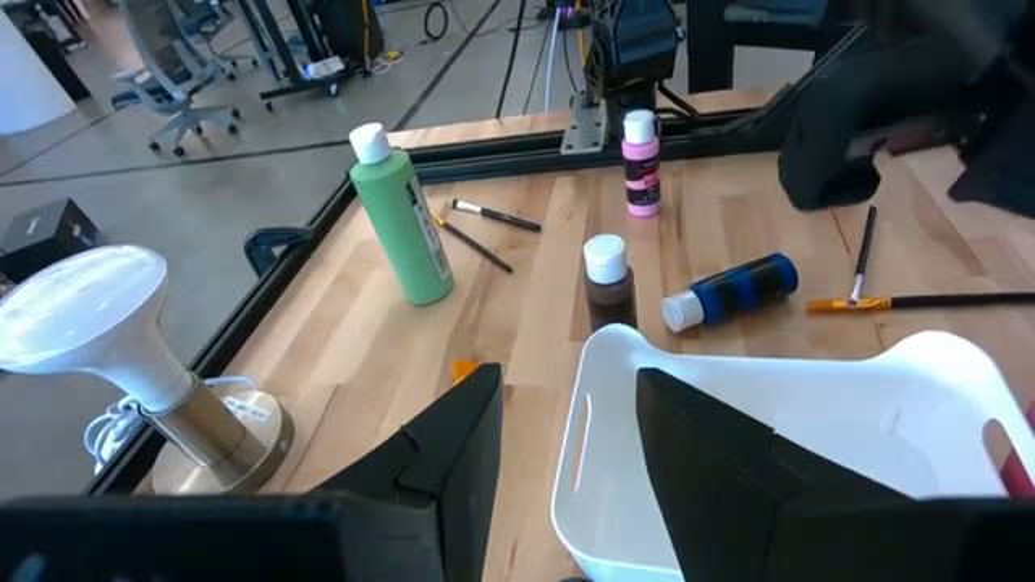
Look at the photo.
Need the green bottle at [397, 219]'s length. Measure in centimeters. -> 16.6 centimetres.
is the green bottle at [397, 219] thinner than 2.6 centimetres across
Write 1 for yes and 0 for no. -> 0
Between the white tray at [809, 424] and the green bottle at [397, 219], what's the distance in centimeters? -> 33.0 centimetres.
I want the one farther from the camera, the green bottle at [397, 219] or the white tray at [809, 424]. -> The green bottle.
